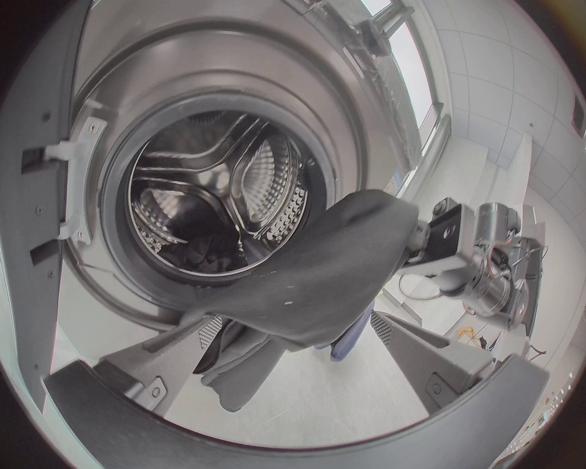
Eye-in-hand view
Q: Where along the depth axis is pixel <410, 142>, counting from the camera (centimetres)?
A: The camera is 24.3 cm from pixel <410, 142>.
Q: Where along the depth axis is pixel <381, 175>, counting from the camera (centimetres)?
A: The camera is 26.3 cm from pixel <381, 175>.
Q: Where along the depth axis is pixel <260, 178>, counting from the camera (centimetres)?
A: The camera is 47.1 cm from pixel <260, 178>.
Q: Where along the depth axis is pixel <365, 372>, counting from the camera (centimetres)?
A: The camera is 61.4 cm from pixel <365, 372>.
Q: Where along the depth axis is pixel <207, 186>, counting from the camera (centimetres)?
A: The camera is 38.6 cm from pixel <207, 186>.
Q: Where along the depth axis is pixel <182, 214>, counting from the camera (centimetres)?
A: The camera is 40.4 cm from pixel <182, 214>.
